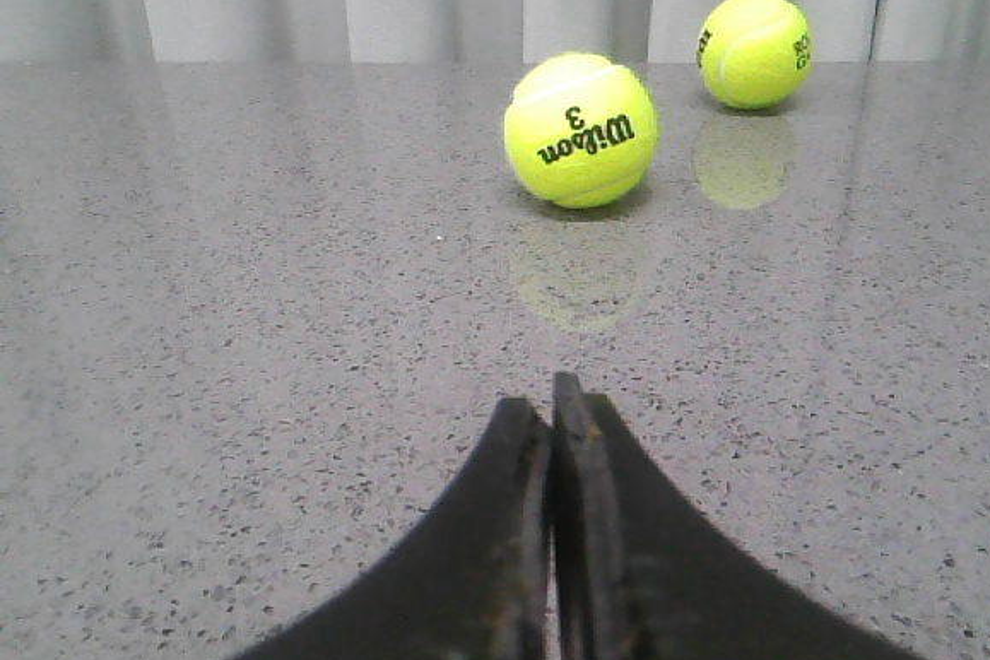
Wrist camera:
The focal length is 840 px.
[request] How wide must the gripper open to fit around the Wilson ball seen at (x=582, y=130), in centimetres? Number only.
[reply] 6.9
